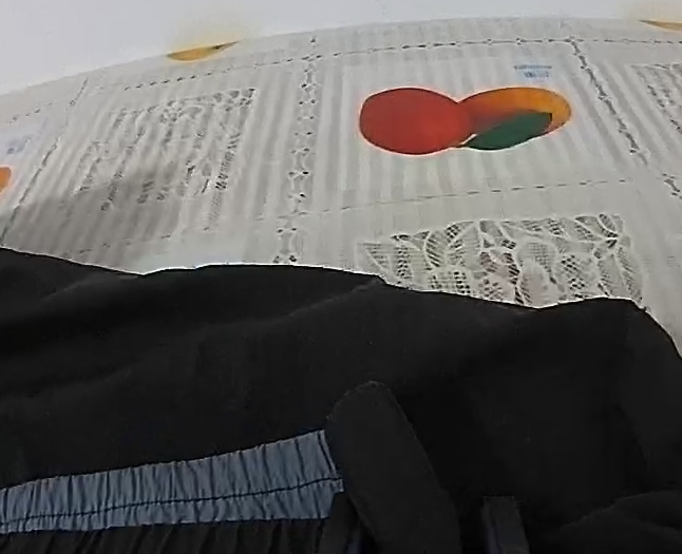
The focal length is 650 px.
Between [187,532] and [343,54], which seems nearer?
[187,532]

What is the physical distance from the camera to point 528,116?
0.243 m

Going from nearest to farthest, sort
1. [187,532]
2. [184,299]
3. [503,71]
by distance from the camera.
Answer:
[187,532] < [184,299] < [503,71]

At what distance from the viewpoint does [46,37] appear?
0.344 metres

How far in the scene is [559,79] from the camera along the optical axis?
264 millimetres

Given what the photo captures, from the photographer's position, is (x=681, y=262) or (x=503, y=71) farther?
(x=503, y=71)

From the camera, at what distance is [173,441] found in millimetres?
136

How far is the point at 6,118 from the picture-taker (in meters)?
0.326

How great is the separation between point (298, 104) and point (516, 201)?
4.44 inches

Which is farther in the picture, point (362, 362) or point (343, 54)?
point (343, 54)

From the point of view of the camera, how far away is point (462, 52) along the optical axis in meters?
0.293

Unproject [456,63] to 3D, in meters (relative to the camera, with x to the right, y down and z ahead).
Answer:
(0.051, -0.099, 0.285)

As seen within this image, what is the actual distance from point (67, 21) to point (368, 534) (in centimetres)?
35.1

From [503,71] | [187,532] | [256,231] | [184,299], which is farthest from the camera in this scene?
[503,71]

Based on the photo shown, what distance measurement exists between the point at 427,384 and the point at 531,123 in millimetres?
147

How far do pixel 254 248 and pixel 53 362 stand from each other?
7.5 cm

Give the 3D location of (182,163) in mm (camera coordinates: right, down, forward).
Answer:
(-64, -46, 253)

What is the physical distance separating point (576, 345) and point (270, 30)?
275 millimetres

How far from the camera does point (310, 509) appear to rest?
0.122 m

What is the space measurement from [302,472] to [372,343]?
0.102 ft

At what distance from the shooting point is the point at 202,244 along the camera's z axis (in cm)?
21.3

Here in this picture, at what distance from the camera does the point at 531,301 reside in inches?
6.73

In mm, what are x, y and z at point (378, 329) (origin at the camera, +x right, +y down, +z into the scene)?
(8, 11, 140)
